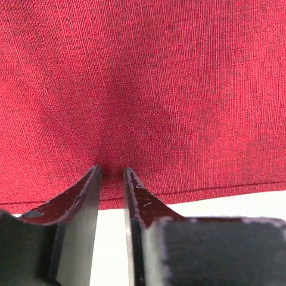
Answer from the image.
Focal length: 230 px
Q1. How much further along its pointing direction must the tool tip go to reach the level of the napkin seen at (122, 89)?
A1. 0.024 m

